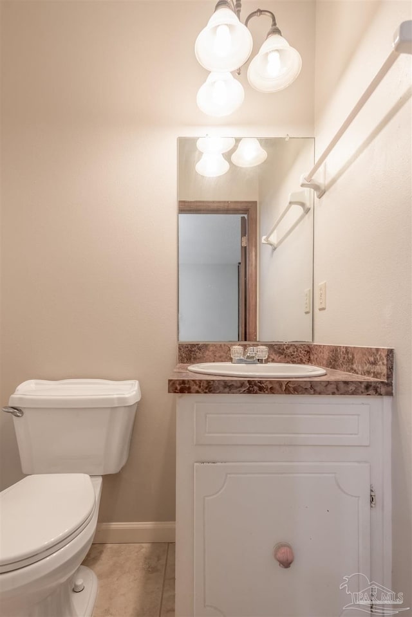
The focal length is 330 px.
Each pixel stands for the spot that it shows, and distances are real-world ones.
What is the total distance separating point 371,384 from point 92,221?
50.1 inches

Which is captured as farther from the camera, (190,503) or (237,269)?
(237,269)

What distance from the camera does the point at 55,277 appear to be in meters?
1.47

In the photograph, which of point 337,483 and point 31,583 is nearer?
point 31,583

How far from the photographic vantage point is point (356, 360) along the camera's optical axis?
1047 mm

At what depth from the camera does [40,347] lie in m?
1.46

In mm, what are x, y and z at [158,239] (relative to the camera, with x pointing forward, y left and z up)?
(1479, 216, 313)

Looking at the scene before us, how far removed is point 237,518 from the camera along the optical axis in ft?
2.94

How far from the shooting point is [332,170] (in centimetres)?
128

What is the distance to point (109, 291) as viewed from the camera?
1.47m

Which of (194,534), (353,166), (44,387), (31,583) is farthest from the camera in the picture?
(44,387)

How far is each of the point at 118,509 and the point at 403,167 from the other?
1652 mm

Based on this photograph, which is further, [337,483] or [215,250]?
[215,250]

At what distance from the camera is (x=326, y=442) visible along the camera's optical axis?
35.5 inches

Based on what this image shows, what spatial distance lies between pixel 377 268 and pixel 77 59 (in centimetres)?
157

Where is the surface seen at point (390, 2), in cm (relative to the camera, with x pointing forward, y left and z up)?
(89, -50, 83)

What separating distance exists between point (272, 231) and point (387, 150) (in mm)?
636

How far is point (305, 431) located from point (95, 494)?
28.7 inches

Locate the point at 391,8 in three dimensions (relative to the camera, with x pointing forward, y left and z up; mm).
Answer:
(891, -502, 815)

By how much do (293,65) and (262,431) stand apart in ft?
4.35

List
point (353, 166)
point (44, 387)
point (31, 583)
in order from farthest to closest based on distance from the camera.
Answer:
point (44, 387), point (353, 166), point (31, 583)

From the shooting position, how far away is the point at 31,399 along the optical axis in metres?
1.21

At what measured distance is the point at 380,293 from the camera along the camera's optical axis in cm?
94
